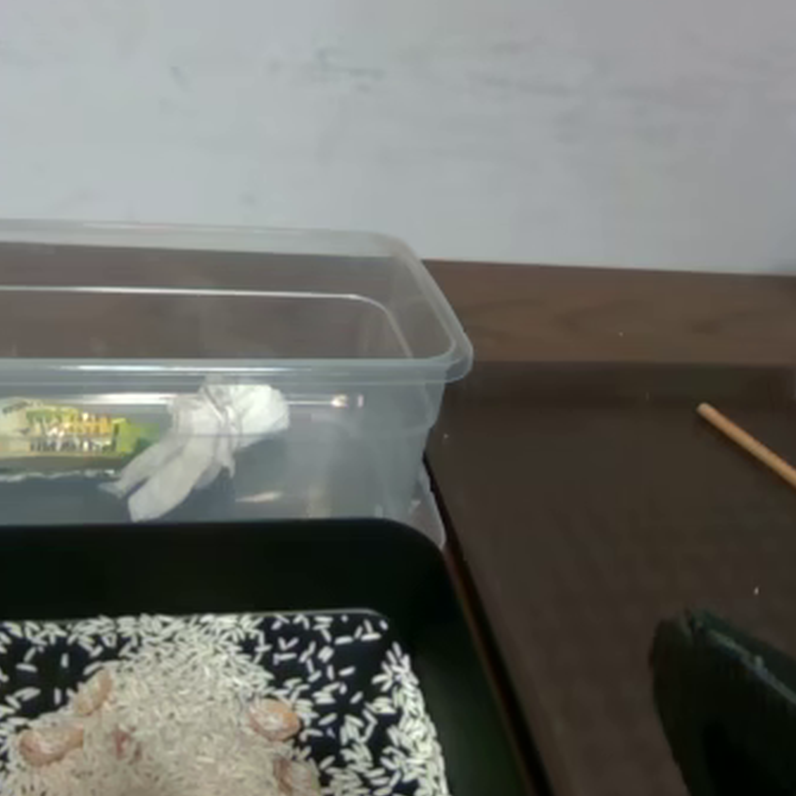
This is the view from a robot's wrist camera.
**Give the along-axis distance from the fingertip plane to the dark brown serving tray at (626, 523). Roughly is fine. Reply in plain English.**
Roughly 23 centimetres ahead of the tips.

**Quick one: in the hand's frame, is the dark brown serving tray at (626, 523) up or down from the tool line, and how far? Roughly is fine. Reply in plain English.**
Move the gripper 15 centimetres down.

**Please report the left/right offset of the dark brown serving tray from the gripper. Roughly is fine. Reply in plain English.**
15 centimetres to the right, more or less.

